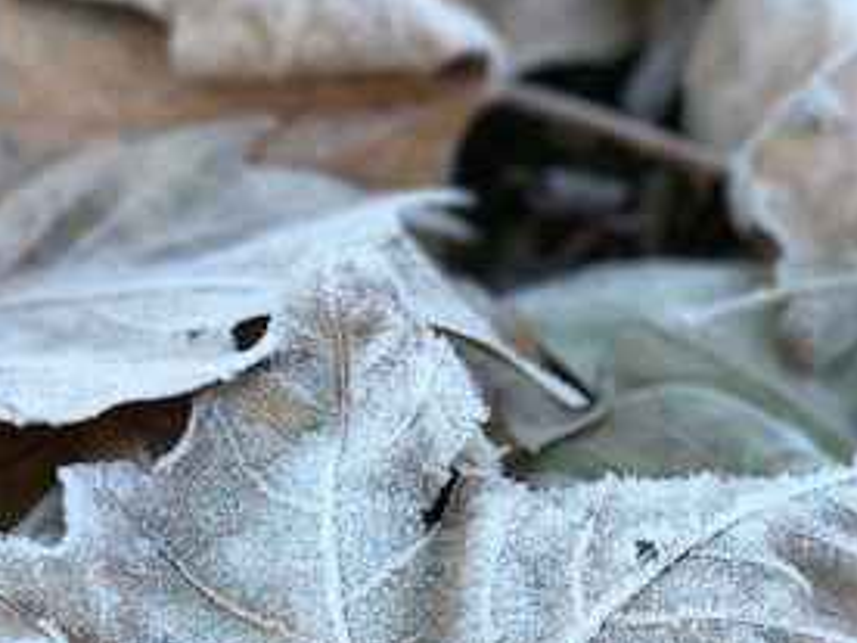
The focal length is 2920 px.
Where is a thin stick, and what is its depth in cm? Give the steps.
Position in the image: (613, 128)
Edges: (501, 88), (725, 169)
Span in pixels = sqrt((725 - 501)^2 + (169 - 88)^2) = 238 px
Physical span: about 4.0 cm
Depth = focal length * physical span / span in pixels = 2920 * 4.0 / 238 = 49.1 cm
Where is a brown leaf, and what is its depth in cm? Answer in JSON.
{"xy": [23, 110], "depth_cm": 46.8}
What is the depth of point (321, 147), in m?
0.469
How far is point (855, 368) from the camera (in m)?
0.444
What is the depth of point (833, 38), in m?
0.479
